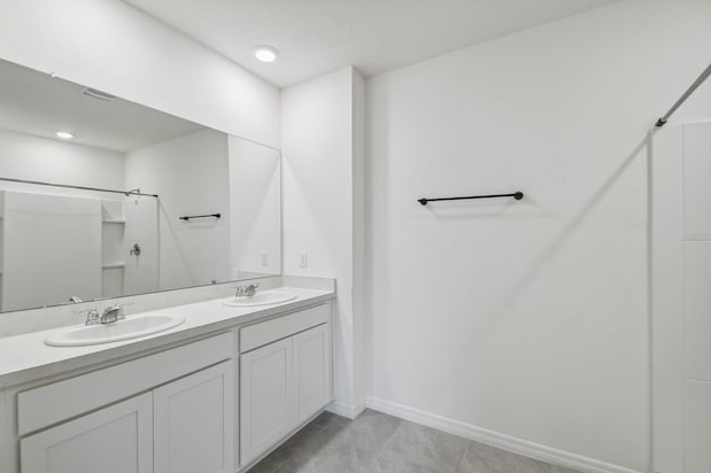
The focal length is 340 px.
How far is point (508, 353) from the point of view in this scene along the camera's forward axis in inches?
79.2

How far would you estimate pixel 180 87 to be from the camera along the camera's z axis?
6.58 feet

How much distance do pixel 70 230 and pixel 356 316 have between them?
1.68 meters

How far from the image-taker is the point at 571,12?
6.02 feet

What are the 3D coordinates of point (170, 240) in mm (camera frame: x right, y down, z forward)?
(-1098, 25, 2010)

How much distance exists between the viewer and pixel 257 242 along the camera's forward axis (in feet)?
8.28

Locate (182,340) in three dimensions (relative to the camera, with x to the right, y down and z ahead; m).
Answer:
(-0.76, 0.45, 1.47)

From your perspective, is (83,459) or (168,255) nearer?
(83,459)

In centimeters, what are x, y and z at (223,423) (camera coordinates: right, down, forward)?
(-63, 89, 162)

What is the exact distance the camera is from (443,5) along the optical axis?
1790 millimetres

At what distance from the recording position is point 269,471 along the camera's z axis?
71.5 inches

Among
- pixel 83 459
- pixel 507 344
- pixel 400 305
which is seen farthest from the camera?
pixel 400 305

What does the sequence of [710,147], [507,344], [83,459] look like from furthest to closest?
[507,344] > [710,147] > [83,459]

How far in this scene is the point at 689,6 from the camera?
1617 millimetres

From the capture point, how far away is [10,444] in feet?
3.43

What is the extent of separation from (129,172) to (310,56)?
1322 millimetres

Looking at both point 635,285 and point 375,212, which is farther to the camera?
point 375,212

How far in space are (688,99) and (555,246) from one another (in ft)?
2.94

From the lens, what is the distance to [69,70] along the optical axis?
1583 mm

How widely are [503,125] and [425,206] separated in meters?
0.67

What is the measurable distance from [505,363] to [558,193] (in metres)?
1.04

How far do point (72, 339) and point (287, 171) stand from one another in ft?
5.52

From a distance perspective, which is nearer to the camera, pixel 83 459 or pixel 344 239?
pixel 83 459
